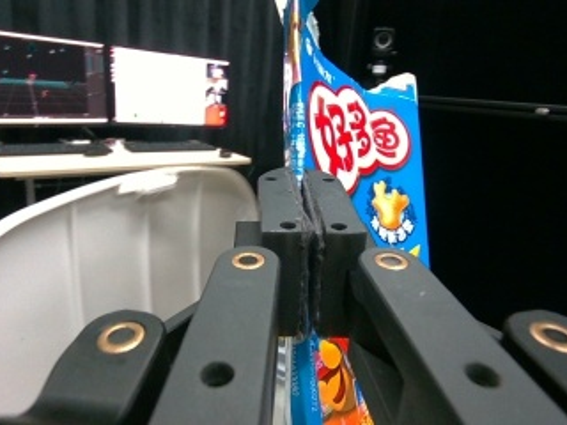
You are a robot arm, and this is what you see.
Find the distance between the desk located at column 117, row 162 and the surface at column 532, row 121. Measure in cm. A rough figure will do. 140 centimetres
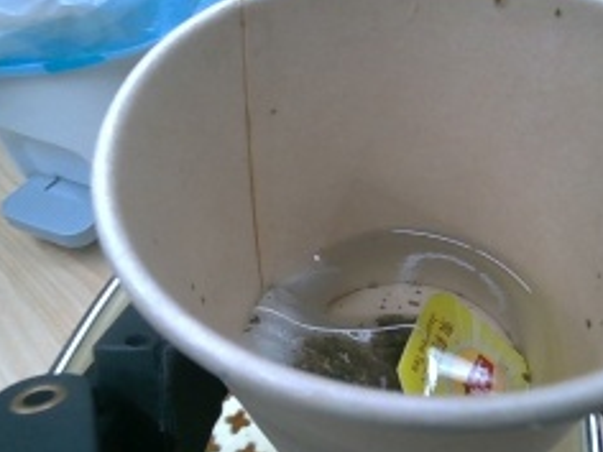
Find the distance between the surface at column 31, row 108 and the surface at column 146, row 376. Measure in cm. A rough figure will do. 27 centimetres
